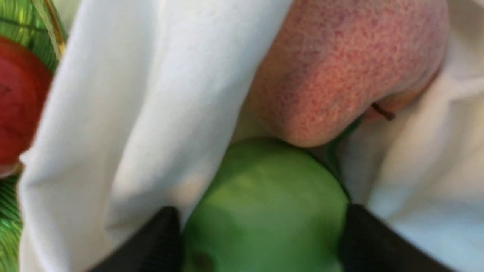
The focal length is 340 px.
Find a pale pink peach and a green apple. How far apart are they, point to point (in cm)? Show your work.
Pale pink peach: at (340, 68), depth ≈ 10.0 cm
Green apple: at (264, 196), depth ≈ 10.6 cm
Offset in the image plane ≈ 4.4 cm
Depth offset = 10.6 − 10.0 = 0.6 cm
Distance = √(offset in the image plane² + depth offset²) = √(4.4² + 0.6²) = 4.4 cm
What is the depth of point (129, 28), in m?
0.093
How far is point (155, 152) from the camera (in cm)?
8.6
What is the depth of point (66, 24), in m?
0.178
